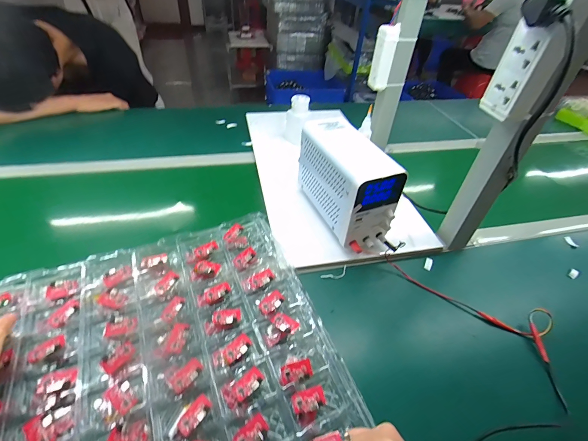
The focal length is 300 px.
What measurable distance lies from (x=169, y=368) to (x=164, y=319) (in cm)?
6.2

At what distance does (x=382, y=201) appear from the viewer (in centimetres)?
45.9

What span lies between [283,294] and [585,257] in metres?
0.583

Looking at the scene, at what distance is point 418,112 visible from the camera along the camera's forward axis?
1129 mm

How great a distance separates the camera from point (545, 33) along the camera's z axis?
0.319 metres

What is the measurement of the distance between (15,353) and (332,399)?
373mm

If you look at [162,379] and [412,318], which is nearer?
[162,379]

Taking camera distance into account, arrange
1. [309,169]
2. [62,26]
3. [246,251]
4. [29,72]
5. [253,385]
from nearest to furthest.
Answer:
[253,385]
[246,251]
[309,169]
[29,72]
[62,26]

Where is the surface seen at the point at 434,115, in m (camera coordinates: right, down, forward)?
(0.500, -0.374, 1.055)

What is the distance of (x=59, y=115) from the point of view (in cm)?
84.2

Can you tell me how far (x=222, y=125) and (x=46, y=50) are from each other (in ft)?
1.598

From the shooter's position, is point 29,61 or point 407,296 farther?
point 29,61

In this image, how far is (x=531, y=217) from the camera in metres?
1.221

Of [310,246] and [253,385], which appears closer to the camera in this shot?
[253,385]

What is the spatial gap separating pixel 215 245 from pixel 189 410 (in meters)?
0.229

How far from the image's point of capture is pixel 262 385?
349 millimetres

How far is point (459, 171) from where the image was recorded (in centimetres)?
78.3

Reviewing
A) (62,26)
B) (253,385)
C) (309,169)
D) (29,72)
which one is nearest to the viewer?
(253,385)

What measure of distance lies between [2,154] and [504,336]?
1197 millimetres

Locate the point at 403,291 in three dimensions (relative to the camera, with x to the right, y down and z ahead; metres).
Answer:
(0.179, 0.116, 0.484)

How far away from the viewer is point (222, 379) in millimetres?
351

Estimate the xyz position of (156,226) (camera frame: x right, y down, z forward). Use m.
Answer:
(-0.616, 0.026, 1.331)

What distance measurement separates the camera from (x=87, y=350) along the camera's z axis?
0.360m
